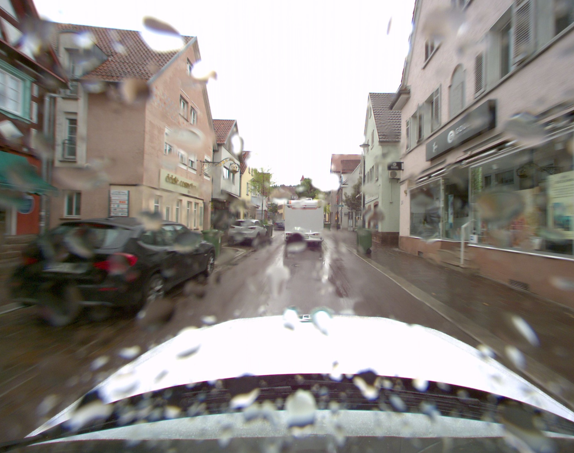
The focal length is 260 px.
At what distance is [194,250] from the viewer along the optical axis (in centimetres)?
614

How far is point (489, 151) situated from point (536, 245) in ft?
7.86

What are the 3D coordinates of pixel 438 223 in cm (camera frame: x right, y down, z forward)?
(613, -12, 993)

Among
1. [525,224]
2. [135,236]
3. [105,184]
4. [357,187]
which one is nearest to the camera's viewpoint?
[135,236]

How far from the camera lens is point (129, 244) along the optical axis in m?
4.01

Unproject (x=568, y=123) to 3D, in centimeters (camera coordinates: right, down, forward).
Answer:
(495, -180, 411)

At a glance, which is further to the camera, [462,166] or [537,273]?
[462,166]

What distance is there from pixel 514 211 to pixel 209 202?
19495mm

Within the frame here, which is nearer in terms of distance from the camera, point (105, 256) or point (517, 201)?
point (105, 256)

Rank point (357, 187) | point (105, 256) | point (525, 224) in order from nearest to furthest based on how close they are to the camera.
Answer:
point (105, 256) < point (525, 224) < point (357, 187)

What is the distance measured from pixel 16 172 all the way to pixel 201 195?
11952 mm

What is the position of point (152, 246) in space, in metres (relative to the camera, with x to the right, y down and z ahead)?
(-2.19, 0.32, 4.39)

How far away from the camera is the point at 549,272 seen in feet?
14.1

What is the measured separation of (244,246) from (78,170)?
8.35m

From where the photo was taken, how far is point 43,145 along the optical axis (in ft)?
29.0

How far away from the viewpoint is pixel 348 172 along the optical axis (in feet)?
130

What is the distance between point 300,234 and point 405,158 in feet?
21.7

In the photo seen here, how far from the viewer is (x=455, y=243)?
821cm

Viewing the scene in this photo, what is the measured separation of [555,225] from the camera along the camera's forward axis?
4.41 meters

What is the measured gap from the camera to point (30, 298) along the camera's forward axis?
3828 millimetres

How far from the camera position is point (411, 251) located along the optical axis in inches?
430

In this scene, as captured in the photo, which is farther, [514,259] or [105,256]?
[514,259]

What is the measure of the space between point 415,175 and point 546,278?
6933 millimetres
